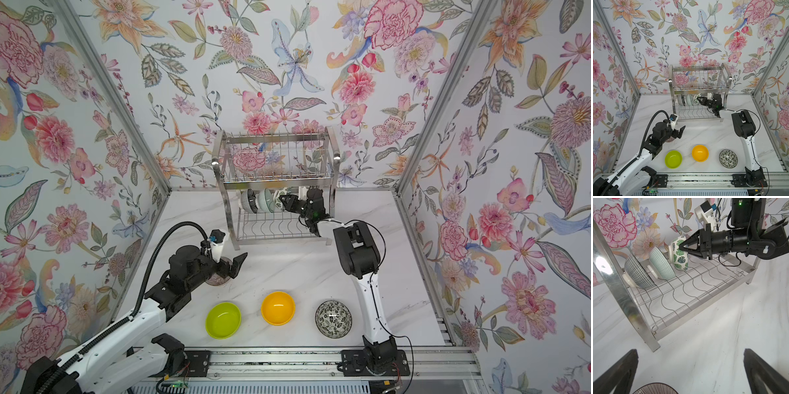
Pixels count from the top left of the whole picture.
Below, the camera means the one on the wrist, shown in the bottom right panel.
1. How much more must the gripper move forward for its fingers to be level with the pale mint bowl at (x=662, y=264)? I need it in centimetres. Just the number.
26.8
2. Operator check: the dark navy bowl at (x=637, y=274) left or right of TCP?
left
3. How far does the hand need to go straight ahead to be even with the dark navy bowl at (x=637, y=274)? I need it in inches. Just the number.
9.0
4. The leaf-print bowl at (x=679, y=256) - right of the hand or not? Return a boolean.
false
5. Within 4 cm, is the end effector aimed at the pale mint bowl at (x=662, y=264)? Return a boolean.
false
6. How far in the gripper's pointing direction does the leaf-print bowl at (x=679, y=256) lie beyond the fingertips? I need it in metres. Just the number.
0.307
